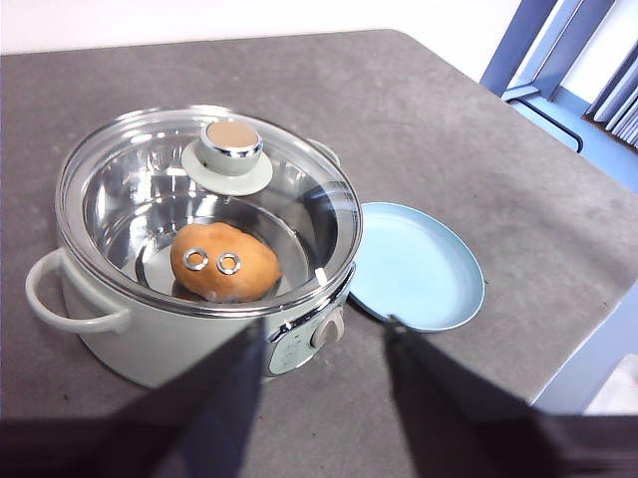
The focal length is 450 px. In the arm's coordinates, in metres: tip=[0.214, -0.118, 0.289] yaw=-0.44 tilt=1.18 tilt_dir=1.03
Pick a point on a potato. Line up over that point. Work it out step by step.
Potato: at (222, 263)
Where the gripper would land: below the picture
Offset right in the picture ≈ -0.043 m
Offset up in the picture ≈ 0.136 m
Picture right, in the arm's axes = (cos(yaw), sin(yaw)) = (cos(-0.44), sin(-0.44)) = (0.905, -0.426)
Picture up, in the arm's axes = (-sin(yaw), cos(yaw)) = (0.426, 0.905)
Move = offset right × picture right + offset up × picture up = -0.043 × (0.905, -0.426) + 0.136 × (0.426, 0.905) = (0.019, 0.141) m
Target = tip + move = (0.214, -0.118) + (0.019, 0.141) = (0.233, 0.023) m
Distance to move = √(0.019² + 0.141²) = 0.142 m
Lined up before moving (within 0.02 m)? 0.142 ≥ 0.02, so no
